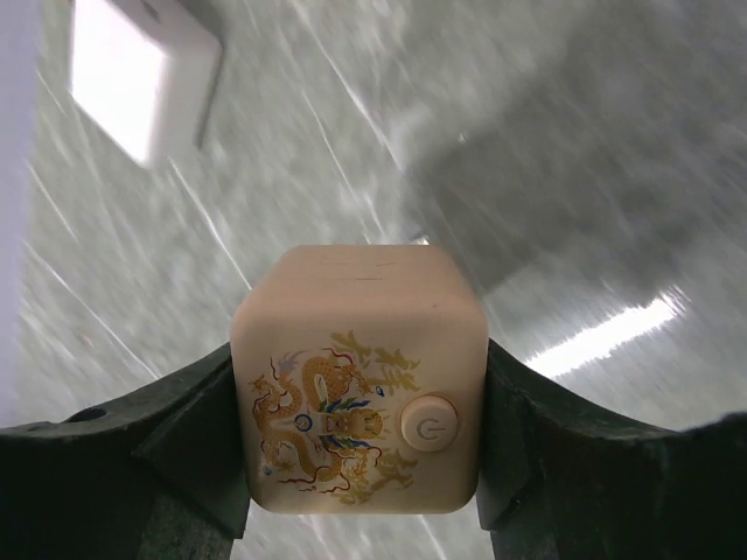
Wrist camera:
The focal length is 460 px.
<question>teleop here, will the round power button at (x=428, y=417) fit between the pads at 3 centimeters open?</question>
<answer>Yep</answer>
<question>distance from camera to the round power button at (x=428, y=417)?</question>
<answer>Approx. 9.4 centimeters</answer>
